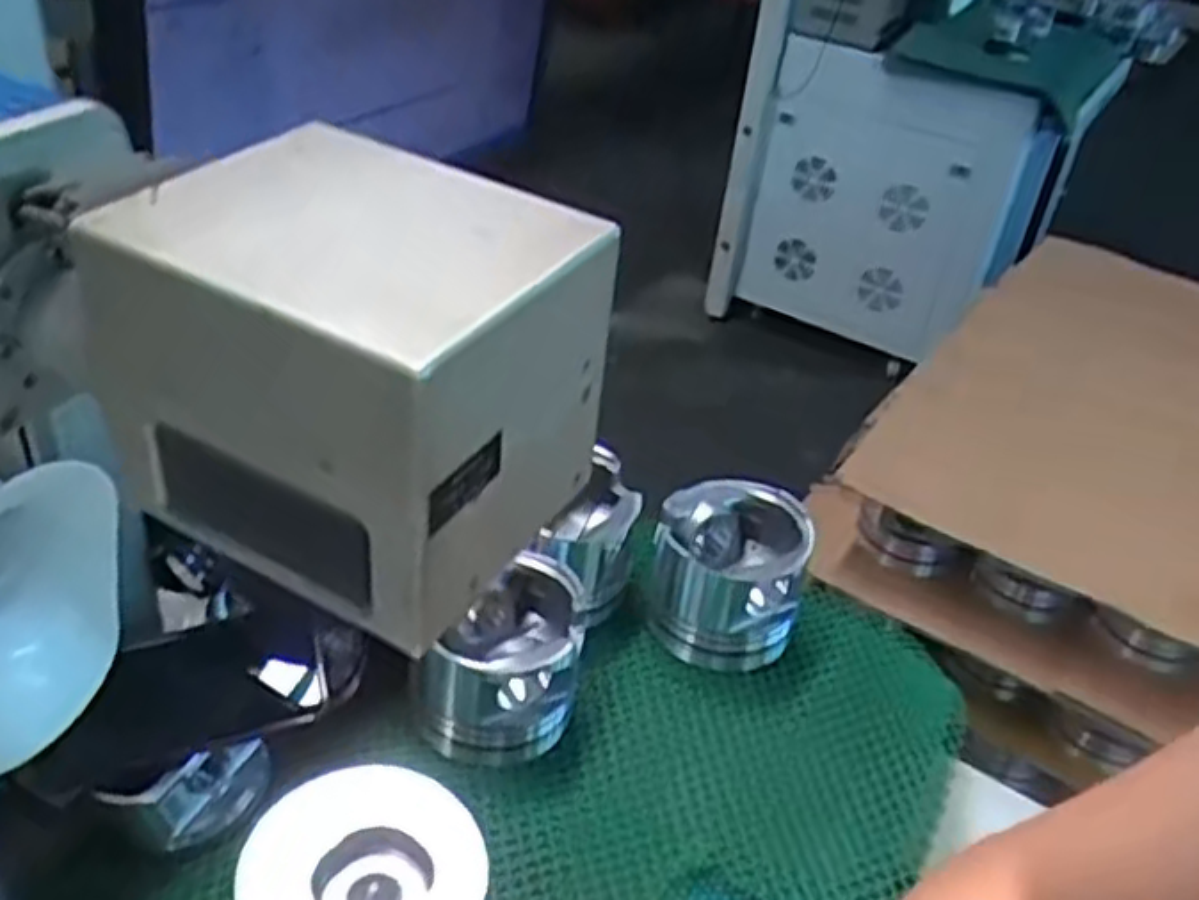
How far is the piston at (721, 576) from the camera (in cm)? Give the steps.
Edges: (731, 478), (731, 672)
Physical size ≈ 14.3 cm
Apparent size = 672 - 478 = 194 px
Focal length ≈ 1070 px
Distance from the camera = focal length * physical size / apparent size = 1070 * 14.3 / 194 = 78.9 cm
